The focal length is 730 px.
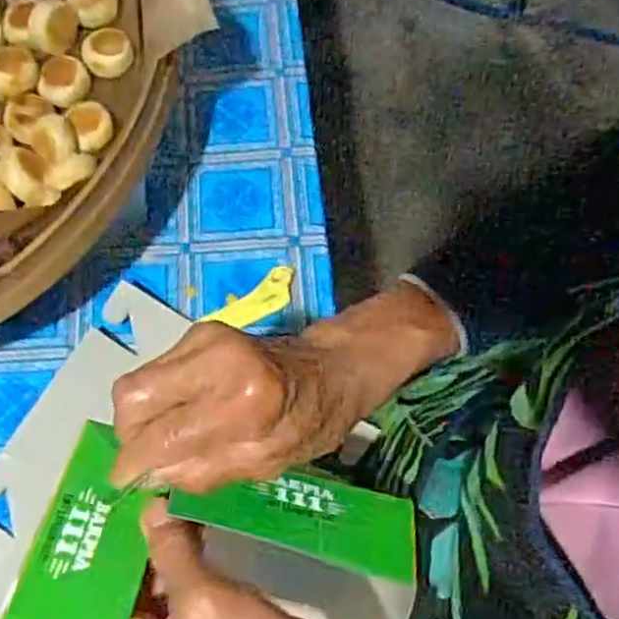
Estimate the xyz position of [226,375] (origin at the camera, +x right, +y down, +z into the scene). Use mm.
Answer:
(-37, 29, 317)

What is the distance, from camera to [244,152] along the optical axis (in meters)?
0.69

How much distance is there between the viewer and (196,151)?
68.7 centimetres

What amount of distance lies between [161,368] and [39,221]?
20.3 centimetres

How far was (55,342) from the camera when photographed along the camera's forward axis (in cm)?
61.0

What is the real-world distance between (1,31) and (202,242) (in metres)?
0.24

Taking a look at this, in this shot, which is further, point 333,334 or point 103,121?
point 103,121

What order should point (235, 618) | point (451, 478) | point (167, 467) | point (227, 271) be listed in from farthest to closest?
point (227, 271)
point (451, 478)
point (167, 467)
point (235, 618)

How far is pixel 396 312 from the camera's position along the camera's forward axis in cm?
38.1

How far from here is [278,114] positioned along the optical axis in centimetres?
71.6

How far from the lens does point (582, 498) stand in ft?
0.80

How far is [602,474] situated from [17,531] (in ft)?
1.49

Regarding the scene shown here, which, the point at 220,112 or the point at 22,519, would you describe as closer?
the point at 22,519

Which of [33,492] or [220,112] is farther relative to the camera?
[220,112]

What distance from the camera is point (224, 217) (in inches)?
26.33

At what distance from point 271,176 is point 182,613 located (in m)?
0.47

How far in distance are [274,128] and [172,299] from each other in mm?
204

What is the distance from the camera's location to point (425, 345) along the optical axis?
37.3cm

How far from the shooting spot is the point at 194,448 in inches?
12.49

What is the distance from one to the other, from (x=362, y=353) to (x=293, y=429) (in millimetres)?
58

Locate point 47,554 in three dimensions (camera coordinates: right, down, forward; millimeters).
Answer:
(-117, 110, 307)

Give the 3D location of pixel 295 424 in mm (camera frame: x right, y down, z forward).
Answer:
(-7, 53, 333)

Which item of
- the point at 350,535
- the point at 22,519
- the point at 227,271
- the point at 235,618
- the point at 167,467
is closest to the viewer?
the point at 235,618
